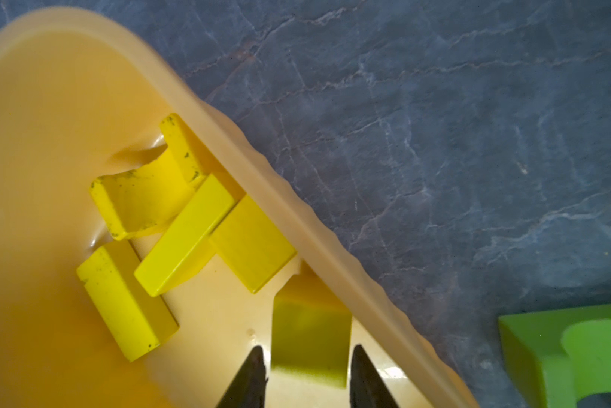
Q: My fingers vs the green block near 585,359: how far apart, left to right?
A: right by 10.6 cm
